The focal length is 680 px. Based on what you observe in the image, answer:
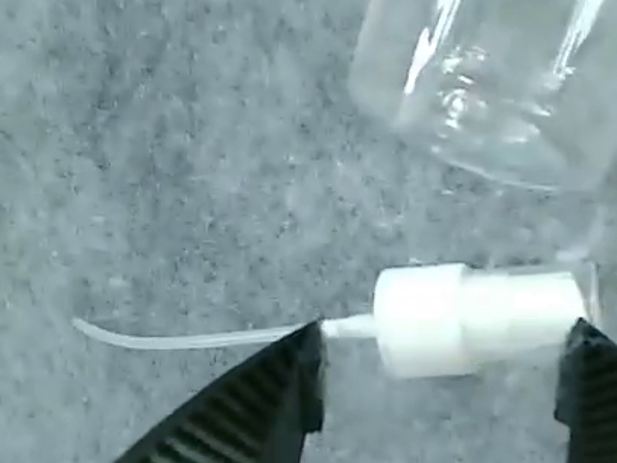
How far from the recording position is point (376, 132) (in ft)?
0.463

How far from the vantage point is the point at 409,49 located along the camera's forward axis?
13.2cm

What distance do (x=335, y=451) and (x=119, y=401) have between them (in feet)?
0.255

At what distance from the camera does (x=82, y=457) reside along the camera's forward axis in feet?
0.772

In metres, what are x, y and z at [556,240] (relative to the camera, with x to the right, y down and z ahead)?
(0.048, 0.002, 0.130)

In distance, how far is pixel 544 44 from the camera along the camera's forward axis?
0.392ft

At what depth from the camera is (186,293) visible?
18.5 centimetres

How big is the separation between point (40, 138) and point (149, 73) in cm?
4.6

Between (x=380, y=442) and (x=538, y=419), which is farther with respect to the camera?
(x=380, y=442)

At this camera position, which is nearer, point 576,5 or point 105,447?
point 576,5

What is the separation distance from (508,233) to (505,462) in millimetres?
53

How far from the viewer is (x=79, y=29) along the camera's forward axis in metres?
0.171

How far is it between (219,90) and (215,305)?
2.24 inches

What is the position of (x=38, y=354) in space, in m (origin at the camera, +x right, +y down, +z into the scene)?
(-0.087, 0.040, 0.227)

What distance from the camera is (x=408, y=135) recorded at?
5.42 inches

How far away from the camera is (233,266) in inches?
6.81

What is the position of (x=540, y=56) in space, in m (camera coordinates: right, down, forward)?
(0.041, -0.031, 0.121)

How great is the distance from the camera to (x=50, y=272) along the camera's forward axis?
20.9cm

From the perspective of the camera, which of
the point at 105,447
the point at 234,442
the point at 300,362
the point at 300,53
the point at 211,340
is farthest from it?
the point at 105,447

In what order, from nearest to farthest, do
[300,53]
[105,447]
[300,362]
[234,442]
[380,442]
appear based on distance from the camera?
[234,442], [300,362], [300,53], [380,442], [105,447]

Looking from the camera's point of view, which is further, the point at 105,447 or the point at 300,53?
the point at 105,447

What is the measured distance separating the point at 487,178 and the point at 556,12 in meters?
0.032

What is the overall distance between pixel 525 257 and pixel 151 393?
12.2 cm
